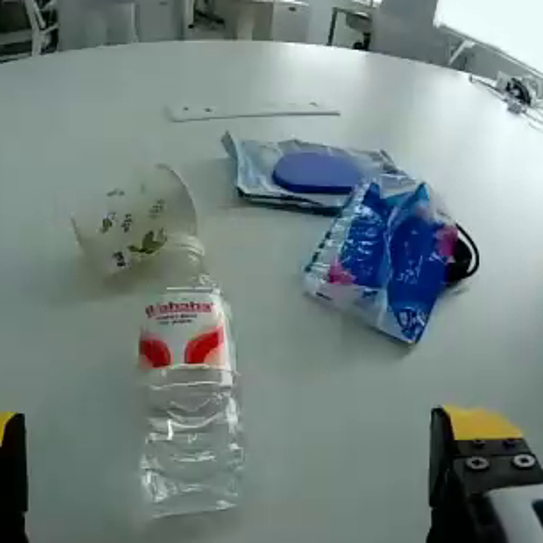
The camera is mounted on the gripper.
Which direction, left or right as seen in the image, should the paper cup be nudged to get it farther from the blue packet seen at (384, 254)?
left
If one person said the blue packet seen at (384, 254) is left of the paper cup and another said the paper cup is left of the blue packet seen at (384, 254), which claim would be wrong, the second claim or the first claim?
the first claim
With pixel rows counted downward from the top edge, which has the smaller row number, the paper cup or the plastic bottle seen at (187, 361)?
the paper cup
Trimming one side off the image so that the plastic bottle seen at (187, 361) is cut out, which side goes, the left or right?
left
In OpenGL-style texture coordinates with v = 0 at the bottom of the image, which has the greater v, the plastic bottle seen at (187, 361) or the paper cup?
the paper cup
